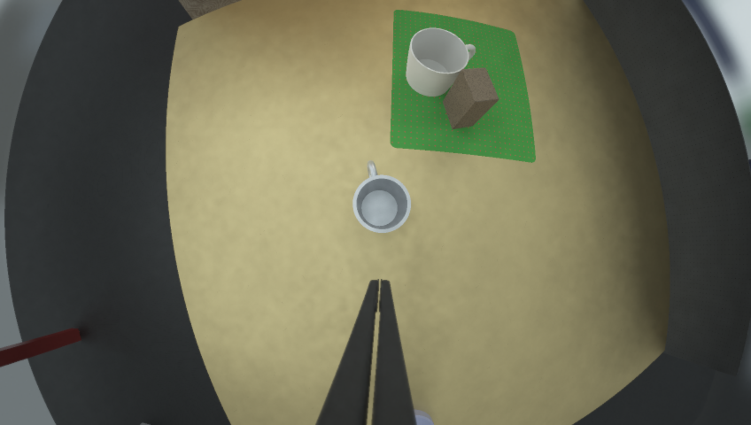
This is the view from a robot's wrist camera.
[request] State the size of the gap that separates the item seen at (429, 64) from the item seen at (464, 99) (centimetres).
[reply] 0.8
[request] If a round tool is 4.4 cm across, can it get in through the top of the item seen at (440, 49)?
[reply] yes
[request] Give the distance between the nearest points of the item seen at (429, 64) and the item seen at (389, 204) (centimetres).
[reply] 15.6
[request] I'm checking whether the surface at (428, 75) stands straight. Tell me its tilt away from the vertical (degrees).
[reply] 2
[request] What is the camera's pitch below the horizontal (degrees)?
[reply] 85
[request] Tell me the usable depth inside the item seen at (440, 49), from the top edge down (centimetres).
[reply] 8.2
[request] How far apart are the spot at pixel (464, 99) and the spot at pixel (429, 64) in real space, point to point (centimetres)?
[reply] 14.0
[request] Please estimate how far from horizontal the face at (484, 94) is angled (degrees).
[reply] 0
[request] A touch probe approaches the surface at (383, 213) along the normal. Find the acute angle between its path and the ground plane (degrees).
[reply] 90
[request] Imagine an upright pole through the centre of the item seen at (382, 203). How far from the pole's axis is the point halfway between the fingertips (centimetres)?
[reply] 6.7
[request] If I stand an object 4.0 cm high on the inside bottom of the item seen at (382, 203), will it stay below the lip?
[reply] yes
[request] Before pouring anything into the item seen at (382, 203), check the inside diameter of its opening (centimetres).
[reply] 6.6
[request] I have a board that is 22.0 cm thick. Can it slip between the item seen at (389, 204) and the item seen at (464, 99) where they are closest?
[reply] no
